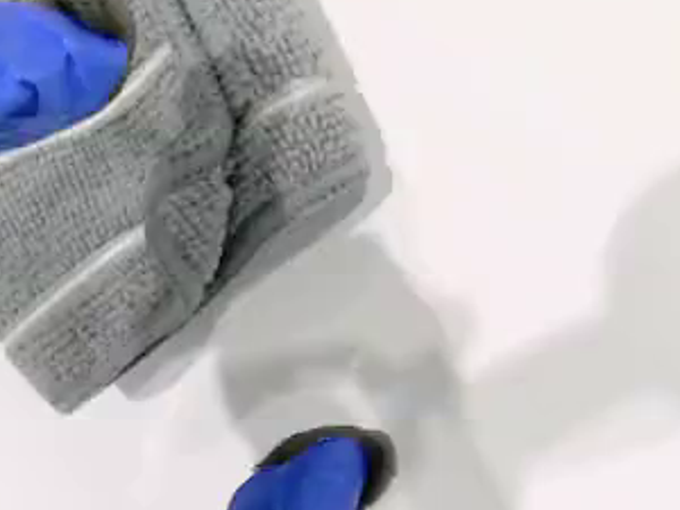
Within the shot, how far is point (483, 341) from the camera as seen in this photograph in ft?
0.58

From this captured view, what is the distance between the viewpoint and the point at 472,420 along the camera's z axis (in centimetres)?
17.9

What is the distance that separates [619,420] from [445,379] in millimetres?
31

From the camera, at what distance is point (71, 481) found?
0.682ft

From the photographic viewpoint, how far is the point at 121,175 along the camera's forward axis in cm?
17.0

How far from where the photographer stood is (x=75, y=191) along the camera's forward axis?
0.17 m

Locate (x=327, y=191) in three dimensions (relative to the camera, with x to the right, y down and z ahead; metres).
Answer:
(-0.002, -0.010, 0.170)

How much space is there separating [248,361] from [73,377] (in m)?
0.03

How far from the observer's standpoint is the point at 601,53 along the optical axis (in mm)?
164

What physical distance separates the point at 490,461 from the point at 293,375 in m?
0.04

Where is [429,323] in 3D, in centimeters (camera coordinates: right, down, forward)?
(1.6, 1.2, 18.0)

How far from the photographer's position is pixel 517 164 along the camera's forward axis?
0.562 feet

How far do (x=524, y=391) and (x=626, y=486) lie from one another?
0.02m

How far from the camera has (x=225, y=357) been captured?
192mm

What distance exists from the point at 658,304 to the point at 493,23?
0.175 ft

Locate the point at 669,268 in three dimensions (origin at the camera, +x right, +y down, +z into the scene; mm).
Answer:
(54, 2, 163)

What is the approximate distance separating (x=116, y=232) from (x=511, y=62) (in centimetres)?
7.1

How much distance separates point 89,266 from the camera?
0.575 ft
